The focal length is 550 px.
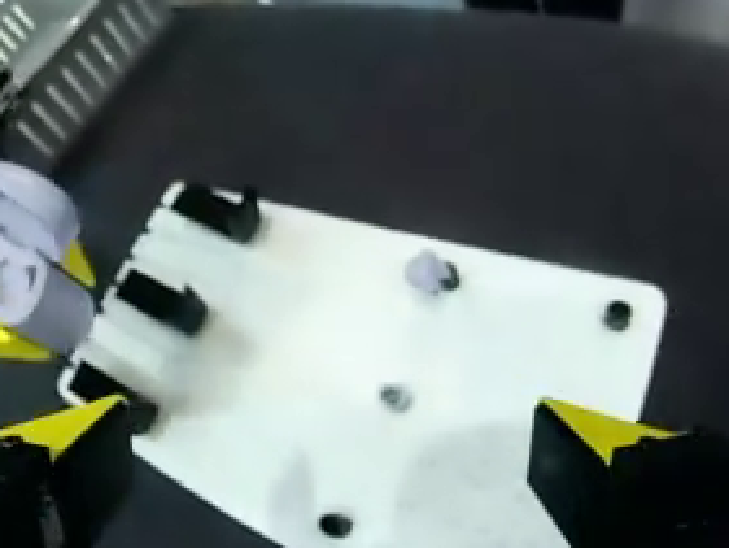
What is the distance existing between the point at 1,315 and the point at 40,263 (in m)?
0.019

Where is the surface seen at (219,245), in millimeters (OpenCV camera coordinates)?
(-83, -16, 307)

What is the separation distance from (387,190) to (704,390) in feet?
0.618

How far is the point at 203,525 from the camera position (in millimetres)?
238

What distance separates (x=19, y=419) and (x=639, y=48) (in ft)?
1.502

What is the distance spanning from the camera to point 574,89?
283mm

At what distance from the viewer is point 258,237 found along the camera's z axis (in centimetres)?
30.0

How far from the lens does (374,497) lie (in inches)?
8.59

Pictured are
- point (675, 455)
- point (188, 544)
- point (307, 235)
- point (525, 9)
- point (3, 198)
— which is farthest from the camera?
point (525, 9)

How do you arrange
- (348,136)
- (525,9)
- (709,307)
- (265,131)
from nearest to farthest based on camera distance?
(709,307), (348,136), (265,131), (525,9)

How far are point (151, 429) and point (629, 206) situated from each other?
0.265m

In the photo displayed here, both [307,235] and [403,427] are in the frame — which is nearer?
[403,427]

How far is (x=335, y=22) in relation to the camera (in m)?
0.382

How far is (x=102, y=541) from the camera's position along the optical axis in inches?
9.80

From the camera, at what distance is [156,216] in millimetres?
335

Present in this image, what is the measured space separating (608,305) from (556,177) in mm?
80

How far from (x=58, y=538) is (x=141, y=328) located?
241 millimetres

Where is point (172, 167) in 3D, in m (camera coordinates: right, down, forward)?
(-0.134, -0.072, 0.362)

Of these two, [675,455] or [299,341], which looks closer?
[675,455]

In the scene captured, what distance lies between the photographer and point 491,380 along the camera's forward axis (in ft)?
0.738

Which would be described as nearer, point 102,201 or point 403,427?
point 403,427

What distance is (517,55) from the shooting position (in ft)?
1.013

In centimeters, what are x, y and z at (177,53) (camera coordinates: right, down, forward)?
(-16.5, -19.1, 43.6)
